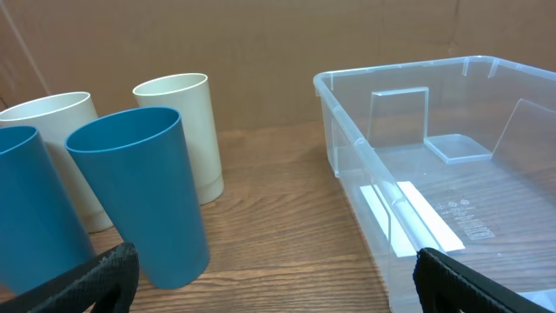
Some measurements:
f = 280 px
Q: Give me the range from the camera to pixel (285, 155). (in centimetres) Tell me briefly.
A: Maybe 50.0 centimeters.
Q: Who's closer to the camera, pixel (330, 240) or pixel (287, 149)? Answer in a sentence.
A: Pixel (330, 240) sits closer.
Q: Distance, pixel (330, 240) to pixel (342, 148)? (in centimetres) Tell me briefly.
A: Roughly 10.5 centimeters in a straight line.
Q: Tell me how far into the scene pixel (542, 128) sits, measured from the camera. (in centimetres) Tell me briefly.
A: Somewhere near 35.4 centimeters.
Q: How much larger is the depth of pixel (342, 148) than that of pixel (167, 149)? (in centimetres) Answer in a sentence.
A: Pixel (342, 148) is 9.4 centimeters farther back.
Q: How far into the scene is pixel (282, 224), counting from the camera? (in centimetres) Tell me briefly.
A: Depth: 34.9 centimeters.
